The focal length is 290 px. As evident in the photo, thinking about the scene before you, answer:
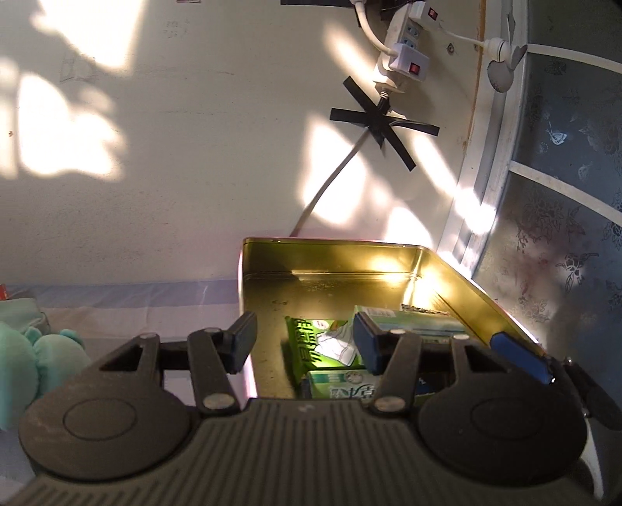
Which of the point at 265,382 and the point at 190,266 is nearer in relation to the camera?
the point at 265,382

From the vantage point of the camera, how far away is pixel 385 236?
1.741ft

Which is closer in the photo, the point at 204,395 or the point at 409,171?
the point at 204,395

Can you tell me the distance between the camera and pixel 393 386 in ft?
0.22

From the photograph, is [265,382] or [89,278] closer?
[265,382]

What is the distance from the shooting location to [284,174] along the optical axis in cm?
39.6

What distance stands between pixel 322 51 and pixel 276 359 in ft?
1.28

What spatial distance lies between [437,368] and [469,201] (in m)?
0.56

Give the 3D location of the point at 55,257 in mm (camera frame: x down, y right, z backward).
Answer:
(9, -351, -298)

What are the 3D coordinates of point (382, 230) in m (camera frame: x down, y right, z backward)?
(-0.037, 0.145, -0.520)

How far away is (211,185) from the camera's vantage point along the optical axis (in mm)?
361

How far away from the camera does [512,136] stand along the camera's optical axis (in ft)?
1.46

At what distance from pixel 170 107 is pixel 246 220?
7.43 inches

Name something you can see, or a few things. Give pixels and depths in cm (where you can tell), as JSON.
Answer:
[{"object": "carton", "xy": [412, 317]}, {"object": "teal plush toy", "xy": [27, 362]}, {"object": "green packet", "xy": [323, 343], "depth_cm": 27.9}, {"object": "tin", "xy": [331, 257], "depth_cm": 44.2}]

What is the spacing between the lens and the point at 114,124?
27.0cm

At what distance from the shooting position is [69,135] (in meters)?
0.25

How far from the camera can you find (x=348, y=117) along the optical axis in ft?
1.28

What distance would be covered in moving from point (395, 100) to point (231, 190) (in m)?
0.29
